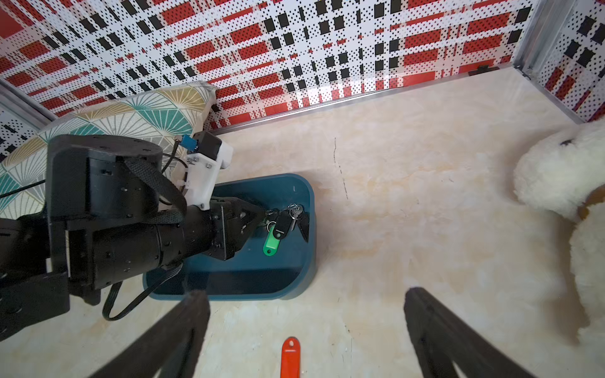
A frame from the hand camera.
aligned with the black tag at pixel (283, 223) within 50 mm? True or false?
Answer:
false
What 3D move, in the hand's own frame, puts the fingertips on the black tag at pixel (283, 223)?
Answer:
36 mm to the left / 118 mm down / 221 mm forward
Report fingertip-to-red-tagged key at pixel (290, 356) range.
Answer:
204 mm
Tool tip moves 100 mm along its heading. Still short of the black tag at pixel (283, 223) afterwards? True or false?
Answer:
true
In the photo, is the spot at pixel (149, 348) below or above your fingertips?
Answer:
below
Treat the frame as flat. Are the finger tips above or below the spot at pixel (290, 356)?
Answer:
above
